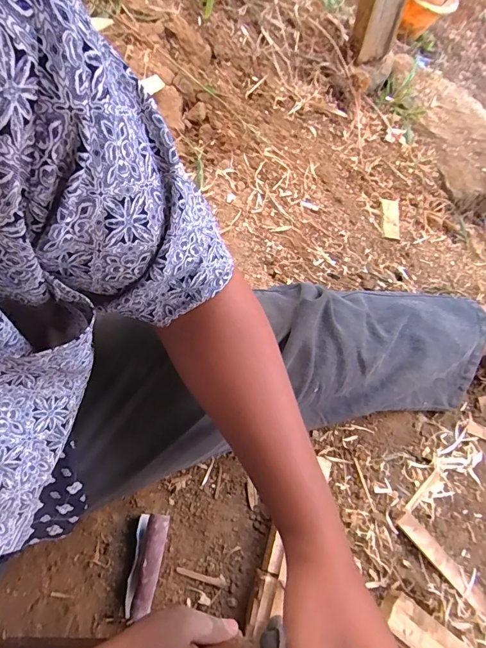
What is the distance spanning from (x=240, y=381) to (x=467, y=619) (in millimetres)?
462

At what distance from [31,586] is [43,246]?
43.3 cm

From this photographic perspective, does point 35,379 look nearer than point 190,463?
Yes

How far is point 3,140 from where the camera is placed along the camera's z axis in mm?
142

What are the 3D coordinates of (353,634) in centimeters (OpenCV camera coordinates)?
(7.0, 19.6, 24.4)

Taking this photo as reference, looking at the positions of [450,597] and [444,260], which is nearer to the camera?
[450,597]

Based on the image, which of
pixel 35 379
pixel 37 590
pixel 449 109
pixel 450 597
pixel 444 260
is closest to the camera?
pixel 35 379

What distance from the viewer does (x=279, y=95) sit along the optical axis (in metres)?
0.81

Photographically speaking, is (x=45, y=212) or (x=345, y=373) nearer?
(x=45, y=212)

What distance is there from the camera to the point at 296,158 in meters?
0.76

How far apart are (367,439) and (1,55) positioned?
0.57 m

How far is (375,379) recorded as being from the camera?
511 mm

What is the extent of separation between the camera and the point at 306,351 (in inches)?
16.44

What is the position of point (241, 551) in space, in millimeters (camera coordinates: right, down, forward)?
(-2, 273, 464)

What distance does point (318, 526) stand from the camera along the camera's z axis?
276 millimetres

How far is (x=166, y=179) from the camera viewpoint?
0.774ft

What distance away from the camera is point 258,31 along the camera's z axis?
32.43 inches

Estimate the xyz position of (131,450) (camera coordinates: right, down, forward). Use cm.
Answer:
(-10.4, 11.7, 36.0)

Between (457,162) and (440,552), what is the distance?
0.83m

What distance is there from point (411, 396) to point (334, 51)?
0.79m

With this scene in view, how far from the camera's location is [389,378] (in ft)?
1.69

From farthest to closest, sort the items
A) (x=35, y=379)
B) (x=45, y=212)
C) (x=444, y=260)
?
1. (x=444, y=260)
2. (x=35, y=379)
3. (x=45, y=212)

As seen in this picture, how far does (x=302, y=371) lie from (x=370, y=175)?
607 millimetres
